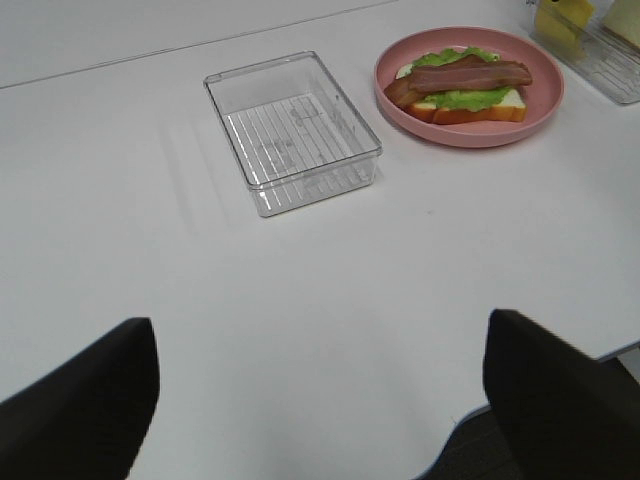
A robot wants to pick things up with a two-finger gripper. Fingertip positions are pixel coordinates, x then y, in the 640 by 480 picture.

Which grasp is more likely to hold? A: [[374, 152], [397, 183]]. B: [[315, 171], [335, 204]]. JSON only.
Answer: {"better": "B", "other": "finger_hits_object"}

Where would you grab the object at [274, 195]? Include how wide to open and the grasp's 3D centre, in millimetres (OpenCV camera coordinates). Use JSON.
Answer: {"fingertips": [[322, 124], [368, 114]], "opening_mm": 52, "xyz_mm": [30, -107, 536]}

